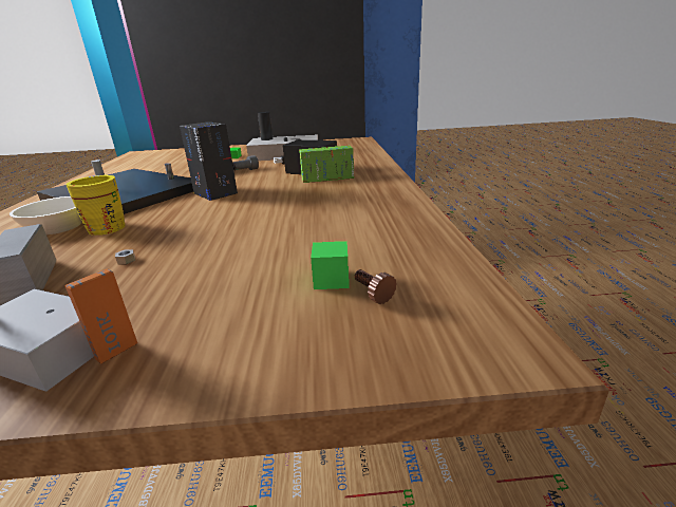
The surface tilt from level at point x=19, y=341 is 0 degrees.
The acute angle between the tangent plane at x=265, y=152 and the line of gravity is 0 degrees.
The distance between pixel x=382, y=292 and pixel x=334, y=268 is 5 cm.
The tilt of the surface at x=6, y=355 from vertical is 0 degrees.
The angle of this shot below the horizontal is 26 degrees.
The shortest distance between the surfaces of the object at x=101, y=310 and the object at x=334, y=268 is 13 cm.
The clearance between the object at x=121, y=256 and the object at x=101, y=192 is 9 cm.
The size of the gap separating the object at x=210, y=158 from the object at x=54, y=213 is 14 cm.
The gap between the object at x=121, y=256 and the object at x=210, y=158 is 18 cm.
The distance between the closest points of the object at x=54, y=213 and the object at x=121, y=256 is 13 cm.
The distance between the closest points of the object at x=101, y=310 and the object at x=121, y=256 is 14 cm.
